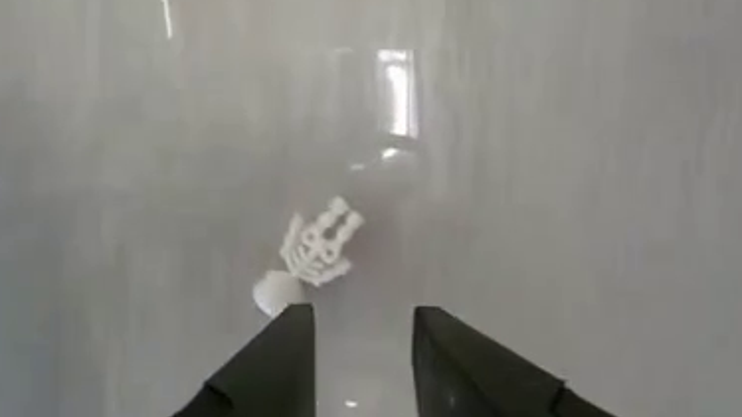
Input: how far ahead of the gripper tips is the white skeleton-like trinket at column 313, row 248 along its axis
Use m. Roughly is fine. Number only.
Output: 0.06
